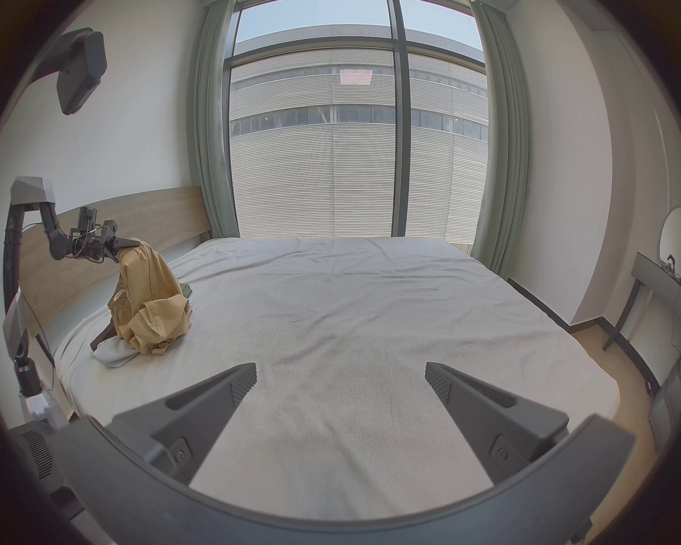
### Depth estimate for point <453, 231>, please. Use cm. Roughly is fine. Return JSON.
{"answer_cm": 139}

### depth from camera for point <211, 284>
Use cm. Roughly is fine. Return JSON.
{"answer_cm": 70}

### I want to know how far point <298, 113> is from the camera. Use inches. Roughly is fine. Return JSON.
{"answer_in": 45}

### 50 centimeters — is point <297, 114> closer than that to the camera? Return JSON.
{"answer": false}

